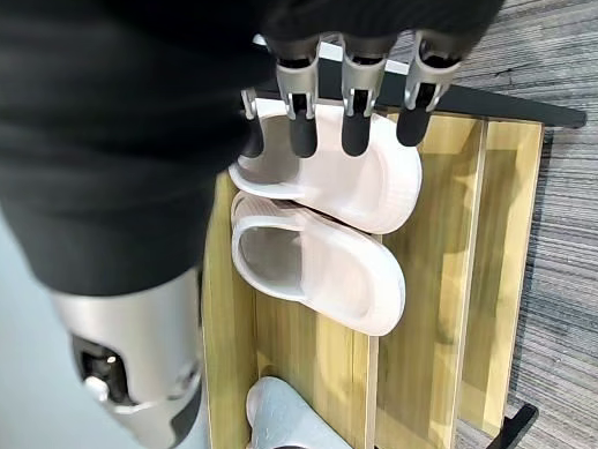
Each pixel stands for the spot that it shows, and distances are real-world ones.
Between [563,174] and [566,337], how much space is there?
0.826 feet

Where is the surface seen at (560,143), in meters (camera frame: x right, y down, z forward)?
(0.390, -0.121, 0.555)

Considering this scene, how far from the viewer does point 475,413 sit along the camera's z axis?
1.985ft

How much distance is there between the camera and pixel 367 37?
7.3 centimetres

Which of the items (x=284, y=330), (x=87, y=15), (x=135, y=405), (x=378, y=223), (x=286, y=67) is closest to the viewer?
(x=87, y=15)

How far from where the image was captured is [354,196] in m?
0.282

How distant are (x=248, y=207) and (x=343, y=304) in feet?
0.424

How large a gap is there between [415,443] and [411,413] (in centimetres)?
4.1

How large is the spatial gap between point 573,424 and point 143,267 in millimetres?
763

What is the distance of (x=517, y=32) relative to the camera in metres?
0.574

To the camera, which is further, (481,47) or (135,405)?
(481,47)

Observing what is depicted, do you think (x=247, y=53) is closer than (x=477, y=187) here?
Yes

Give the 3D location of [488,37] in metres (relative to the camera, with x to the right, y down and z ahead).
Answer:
(0.311, -0.307, 0.607)

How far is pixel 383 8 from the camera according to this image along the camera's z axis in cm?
6.4

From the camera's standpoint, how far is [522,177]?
524 millimetres

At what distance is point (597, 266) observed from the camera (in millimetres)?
541

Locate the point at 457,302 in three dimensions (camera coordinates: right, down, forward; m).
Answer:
(0.187, 0.093, 0.436)

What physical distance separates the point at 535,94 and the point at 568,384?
45.5cm

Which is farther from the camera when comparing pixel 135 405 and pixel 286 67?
pixel 286 67

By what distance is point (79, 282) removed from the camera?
0.048 metres

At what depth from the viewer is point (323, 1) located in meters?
0.061

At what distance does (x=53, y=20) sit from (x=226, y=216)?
38.0 cm

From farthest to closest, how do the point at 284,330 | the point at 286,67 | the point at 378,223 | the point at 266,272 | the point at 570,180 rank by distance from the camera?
1. the point at 570,180
2. the point at 284,330
3. the point at 266,272
4. the point at 378,223
5. the point at 286,67
